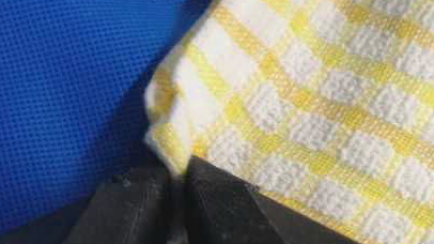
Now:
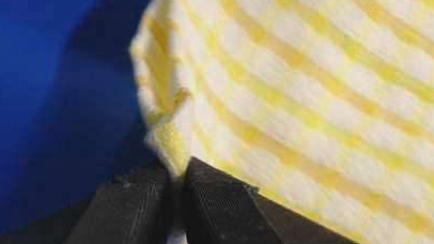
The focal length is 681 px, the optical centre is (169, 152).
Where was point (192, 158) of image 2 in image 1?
moved
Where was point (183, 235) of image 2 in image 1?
moved
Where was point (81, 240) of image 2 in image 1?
on the gripper
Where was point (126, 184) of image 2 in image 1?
on the gripper
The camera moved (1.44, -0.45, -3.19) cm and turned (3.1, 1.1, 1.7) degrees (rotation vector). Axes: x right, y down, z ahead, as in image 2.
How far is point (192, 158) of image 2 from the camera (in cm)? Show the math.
Match in image 1: it moved, so can't triangulate
Estimated depth ≈ 15.9 cm
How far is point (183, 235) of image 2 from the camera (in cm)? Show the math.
Match in image 1: it moved, so can't triangulate
Estimated depth ≈ 15.9 cm
